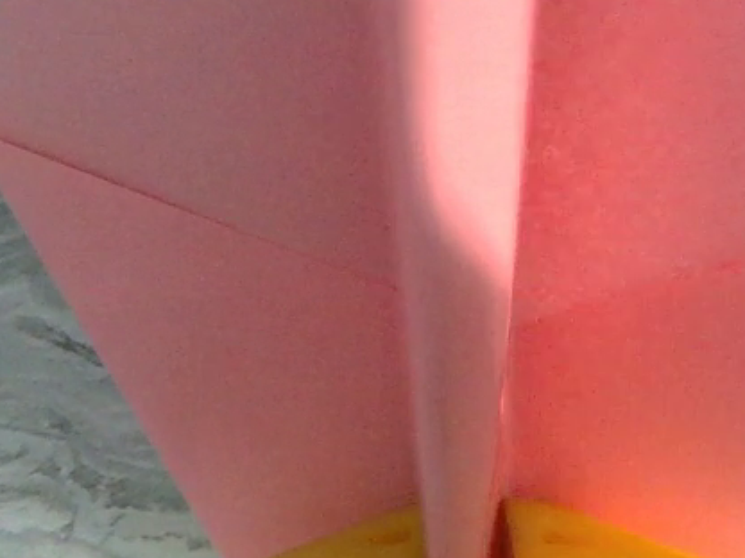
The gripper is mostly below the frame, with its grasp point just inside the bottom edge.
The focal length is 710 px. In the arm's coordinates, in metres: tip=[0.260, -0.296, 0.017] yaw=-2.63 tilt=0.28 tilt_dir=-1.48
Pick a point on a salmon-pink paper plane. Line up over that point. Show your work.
Salmon-pink paper plane: pixel (269, 129)
Where the gripper would land: (472, 531)
Error right in the picture ≈ -0.023 m
Error up in the picture ≈ 0.053 m
Picture right, in the arm's axes = (cos(yaw), sin(yaw)) = (cos(-2.63), sin(-2.63)) = (-0.872, -0.490)
Picture up, in the arm's axes = (-sin(yaw), cos(yaw)) = (0.490, -0.872)
Move = error right × picture right + error up × picture up = -0.023 × (-0.872, -0.490) + 0.053 × (0.490, -0.872) = (0.046, -0.035) m
Goal = tip + move = (0.260, -0.296) + (0.046, -0.035) = (0.306, -0.331) m
Distance to move = √(0.046² + (-0.035)²) = 0.058 m
Lined up to begin with (within 0.02 m)? 0.058 ≥ 0.02, so no
